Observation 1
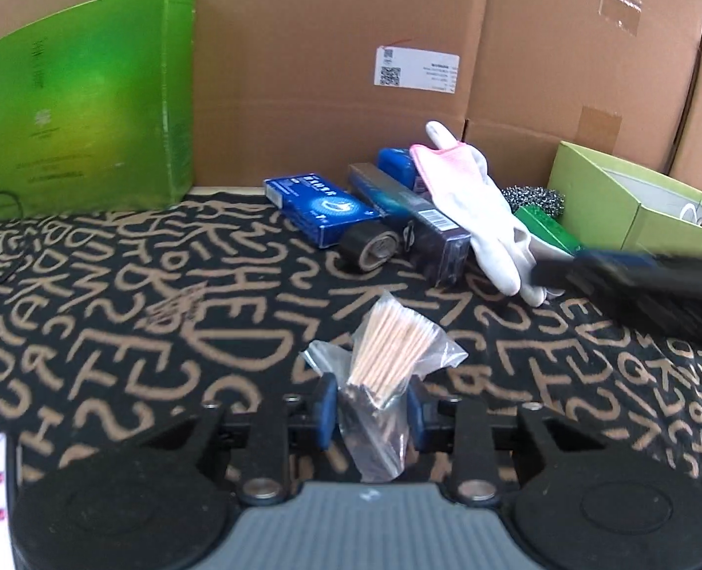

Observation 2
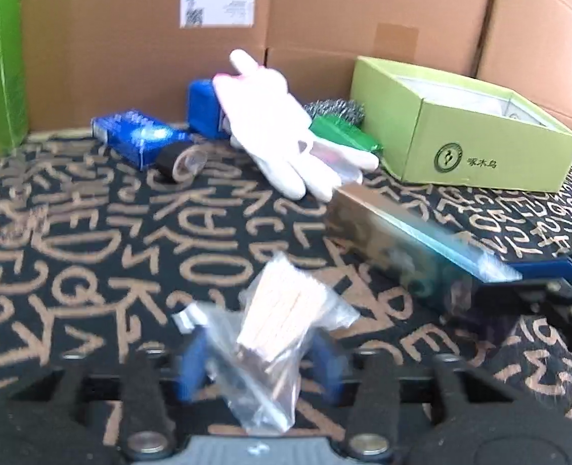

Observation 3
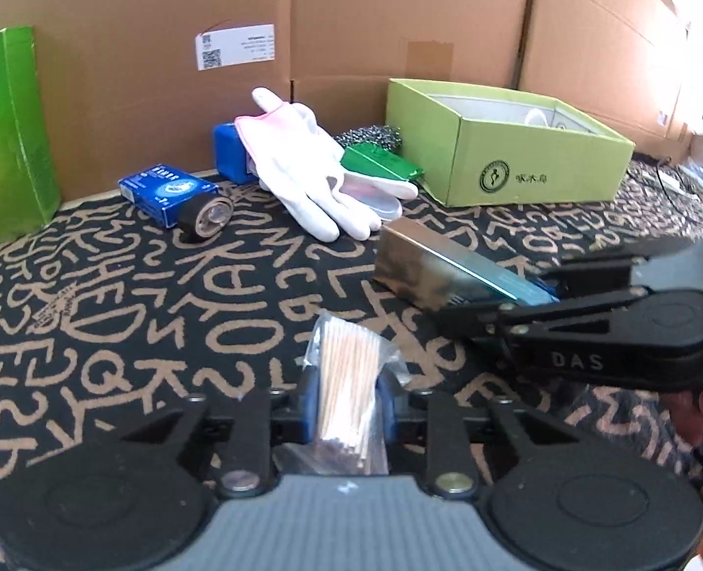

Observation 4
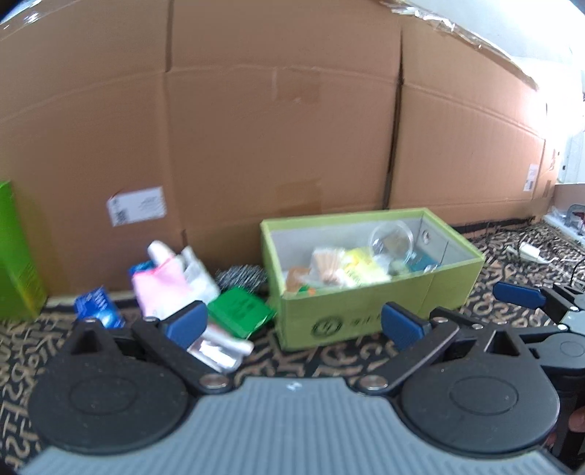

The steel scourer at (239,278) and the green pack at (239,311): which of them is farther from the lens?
the steel scourer
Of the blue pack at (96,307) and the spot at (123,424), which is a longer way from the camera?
the blue pack at (96,307)
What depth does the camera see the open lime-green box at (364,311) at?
0.290 m
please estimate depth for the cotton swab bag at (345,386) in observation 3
0.135 m
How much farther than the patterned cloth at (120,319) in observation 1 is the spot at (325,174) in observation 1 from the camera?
0.178 m
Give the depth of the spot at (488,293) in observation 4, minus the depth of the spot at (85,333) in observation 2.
0.210 m
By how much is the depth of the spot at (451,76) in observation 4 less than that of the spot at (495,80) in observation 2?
0.143 m
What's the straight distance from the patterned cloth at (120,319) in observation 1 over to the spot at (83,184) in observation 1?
0.188 m
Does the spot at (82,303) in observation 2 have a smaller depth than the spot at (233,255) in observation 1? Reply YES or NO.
YES
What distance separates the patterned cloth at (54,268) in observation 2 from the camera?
0.200 m
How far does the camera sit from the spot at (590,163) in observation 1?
0.288 m
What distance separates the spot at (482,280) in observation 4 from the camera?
0.411 m
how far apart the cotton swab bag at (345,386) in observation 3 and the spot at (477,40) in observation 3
0.482 m
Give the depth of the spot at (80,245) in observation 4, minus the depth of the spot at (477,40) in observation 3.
-0.076 m
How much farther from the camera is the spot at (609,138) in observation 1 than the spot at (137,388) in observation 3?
0.188 m
